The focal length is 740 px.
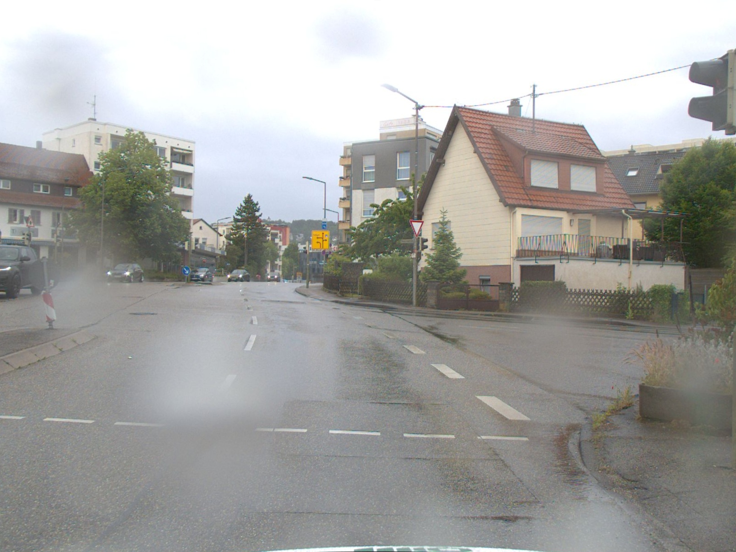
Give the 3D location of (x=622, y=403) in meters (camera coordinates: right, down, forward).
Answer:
(2.82, 1.34, 8.22)

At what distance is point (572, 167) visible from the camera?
35.1m

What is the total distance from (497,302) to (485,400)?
2066 cm

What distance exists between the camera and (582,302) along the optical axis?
1059 inches

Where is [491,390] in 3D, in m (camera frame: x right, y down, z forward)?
(1.63, 1.44, 9.82)

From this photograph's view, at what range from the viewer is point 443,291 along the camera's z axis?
31259 mm

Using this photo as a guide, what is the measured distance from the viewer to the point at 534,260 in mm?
31630

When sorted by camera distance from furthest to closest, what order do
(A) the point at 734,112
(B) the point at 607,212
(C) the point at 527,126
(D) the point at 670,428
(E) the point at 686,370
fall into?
1. (C) the point at 527,126
2. (B) the point at 607,212
3. (E) the point at 686,370
4. (D) the point at 670,428
5. (A) the point at 734,112

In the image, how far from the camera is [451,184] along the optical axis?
36.9 meters

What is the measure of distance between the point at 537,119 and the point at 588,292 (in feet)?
46.0

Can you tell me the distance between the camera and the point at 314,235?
62.4 meters

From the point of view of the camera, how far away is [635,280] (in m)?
31.8

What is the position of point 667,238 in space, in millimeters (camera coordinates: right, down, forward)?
(16549, -1991, 40948)

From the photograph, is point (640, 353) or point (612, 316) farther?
point (612, 316)

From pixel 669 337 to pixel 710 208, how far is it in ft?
114

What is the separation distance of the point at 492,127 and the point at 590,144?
21.0ft

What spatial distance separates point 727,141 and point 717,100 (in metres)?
38.7

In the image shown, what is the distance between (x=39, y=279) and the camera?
14263 mm

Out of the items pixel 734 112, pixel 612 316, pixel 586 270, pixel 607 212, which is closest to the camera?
pixel 734 112

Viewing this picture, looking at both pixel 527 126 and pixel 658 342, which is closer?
pixel 658 342

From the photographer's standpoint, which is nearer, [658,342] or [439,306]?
[658,342]

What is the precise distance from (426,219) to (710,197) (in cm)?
1507

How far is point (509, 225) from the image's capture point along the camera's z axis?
3281cm
